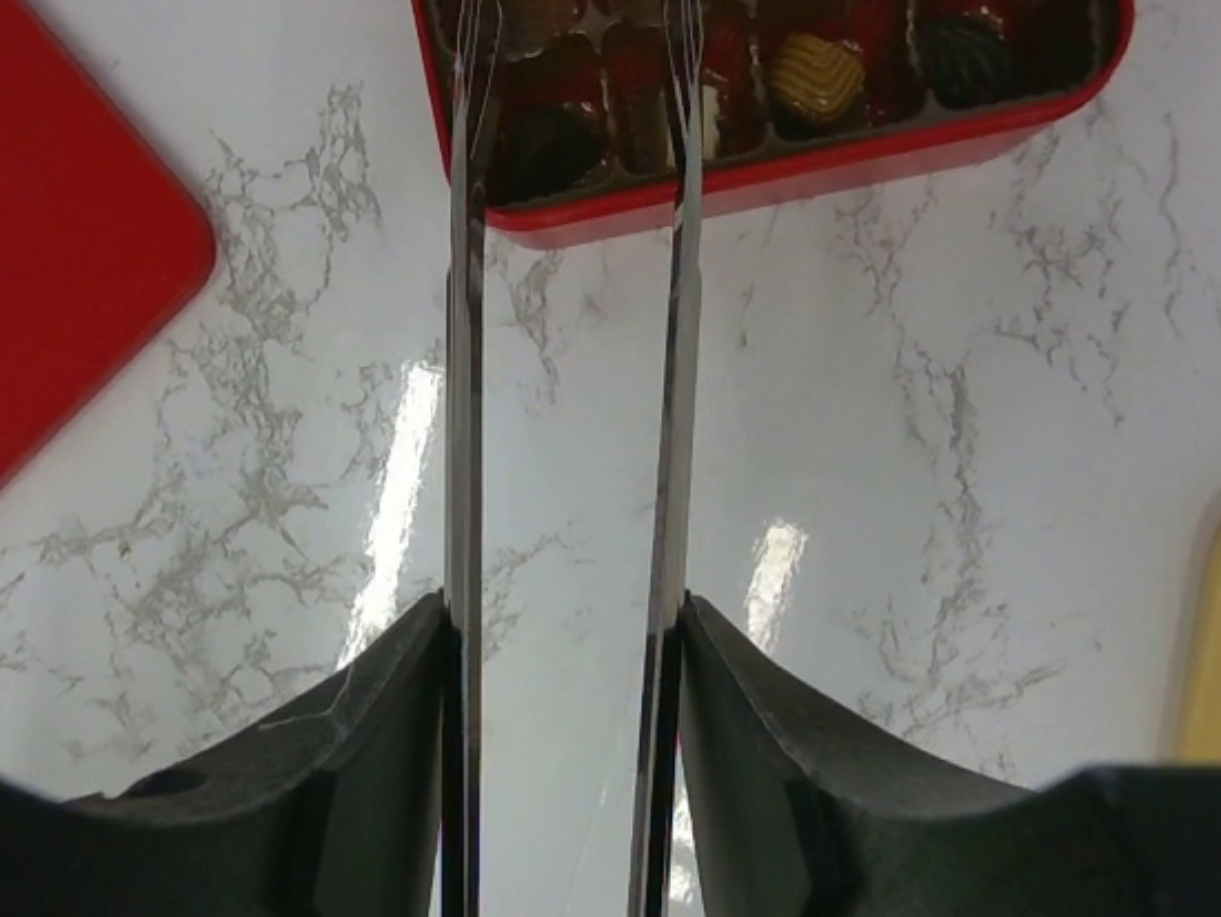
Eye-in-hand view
Prompt: Someone facing the camera is told to glance toward the chocolate near [815, 76]. With 12 o'clock straight ahead, should they glance nearer 3 o'clock or 9 o'clock?
Response: 9 o'clock

Prompt: Does the chocolate near [815, 76] lie within pixel columns width / 2 to width?
Response: yes

